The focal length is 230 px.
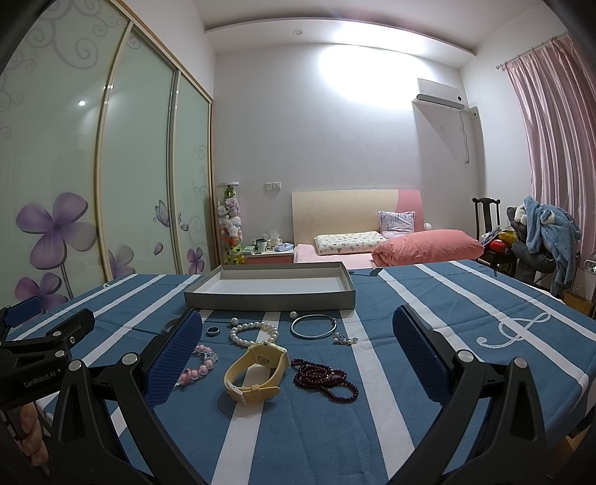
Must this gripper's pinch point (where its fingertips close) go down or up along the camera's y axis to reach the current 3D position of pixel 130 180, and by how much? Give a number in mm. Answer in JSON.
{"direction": "up", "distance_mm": 410}

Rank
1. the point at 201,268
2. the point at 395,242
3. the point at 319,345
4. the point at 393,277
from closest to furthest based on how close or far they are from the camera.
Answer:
the point at 319,345, the point at 393,277, the point at 395,242, the point at 201,268

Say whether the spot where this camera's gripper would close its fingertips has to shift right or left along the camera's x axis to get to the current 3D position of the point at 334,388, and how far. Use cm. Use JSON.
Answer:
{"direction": "right", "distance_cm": 3.7}

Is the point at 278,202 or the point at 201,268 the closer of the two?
the point at 201,268

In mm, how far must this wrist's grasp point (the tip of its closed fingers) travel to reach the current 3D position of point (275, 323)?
247

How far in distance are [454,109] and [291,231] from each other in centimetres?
280.4

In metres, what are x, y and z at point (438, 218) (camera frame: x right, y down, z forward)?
(1.715, -0.284, 2.414)

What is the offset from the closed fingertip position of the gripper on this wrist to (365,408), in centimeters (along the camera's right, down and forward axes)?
(6.2, 12.0, 3.9)

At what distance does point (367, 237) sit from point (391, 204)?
559 millimetres

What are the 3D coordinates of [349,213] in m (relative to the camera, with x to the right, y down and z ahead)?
(0.538, -0.295, 2.366)

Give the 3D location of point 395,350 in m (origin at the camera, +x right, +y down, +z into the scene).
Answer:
(0.124, 0.138, 0.250)

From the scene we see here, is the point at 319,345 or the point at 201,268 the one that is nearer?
the point at 319,345

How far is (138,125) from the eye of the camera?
1080mm

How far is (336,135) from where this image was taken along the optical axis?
2.317 metres

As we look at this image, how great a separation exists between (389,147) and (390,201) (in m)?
0.634

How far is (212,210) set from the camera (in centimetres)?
239.3

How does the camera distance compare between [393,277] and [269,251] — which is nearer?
[393,277]

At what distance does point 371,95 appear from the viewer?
2.230 meters

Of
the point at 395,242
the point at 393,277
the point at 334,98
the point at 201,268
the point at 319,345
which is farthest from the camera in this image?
the point at 334,98

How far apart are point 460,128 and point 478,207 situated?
3.744ft

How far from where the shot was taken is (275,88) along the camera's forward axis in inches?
88.21

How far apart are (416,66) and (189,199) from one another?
3.285 metres

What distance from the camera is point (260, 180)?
2398 mm

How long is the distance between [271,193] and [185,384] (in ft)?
7.631

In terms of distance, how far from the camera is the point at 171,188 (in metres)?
1.551

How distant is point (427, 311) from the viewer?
33.6 cm

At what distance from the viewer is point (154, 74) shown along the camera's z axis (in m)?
1.100
